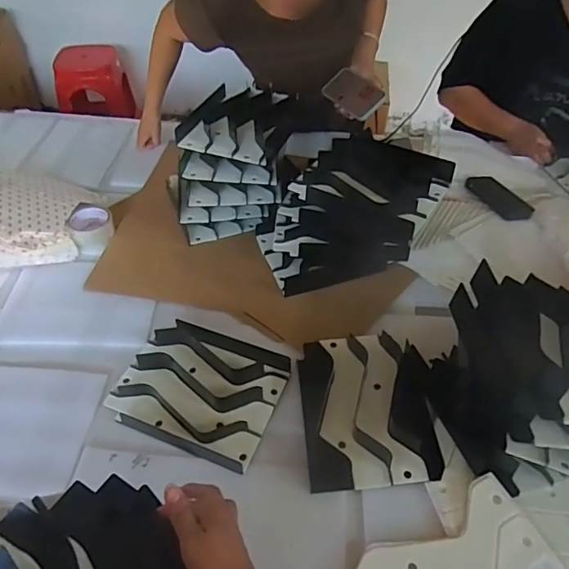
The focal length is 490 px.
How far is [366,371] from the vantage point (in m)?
0.786

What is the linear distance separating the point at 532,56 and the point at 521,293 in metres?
0.804

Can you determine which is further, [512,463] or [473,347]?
[473,347]

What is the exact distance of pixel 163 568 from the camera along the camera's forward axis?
0.449m

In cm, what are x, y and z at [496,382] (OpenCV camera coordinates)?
(28.2, 13.0, 65.4)

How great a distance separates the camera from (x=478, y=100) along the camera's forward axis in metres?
1.293

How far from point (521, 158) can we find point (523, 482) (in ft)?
2.760

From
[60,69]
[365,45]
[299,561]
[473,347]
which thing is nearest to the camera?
[299,561]

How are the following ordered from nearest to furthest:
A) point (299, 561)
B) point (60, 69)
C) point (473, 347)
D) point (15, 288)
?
1. point (299, 561)
2. point (473, 347)
3. point (15, 288)
4. point (60, 69)

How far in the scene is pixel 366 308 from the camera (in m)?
0.934

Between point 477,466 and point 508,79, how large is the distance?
98.3 cm

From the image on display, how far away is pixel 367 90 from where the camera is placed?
39.23 inches

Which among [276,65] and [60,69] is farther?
[60,69]

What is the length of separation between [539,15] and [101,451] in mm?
1321

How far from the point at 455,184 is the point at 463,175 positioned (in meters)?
0.030

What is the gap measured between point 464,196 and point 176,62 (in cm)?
72.3

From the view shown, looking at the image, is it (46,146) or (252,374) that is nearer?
(252,374)

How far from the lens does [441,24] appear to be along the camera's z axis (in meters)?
1.954

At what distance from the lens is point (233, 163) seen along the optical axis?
36.85 inches

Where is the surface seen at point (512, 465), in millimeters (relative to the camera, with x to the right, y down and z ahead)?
(297, 235, 640)

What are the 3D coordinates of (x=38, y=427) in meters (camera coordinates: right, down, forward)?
(-0.388, 0.224, 0.774)

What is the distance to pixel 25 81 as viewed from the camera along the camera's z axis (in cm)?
244.2

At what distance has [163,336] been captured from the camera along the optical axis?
843mm
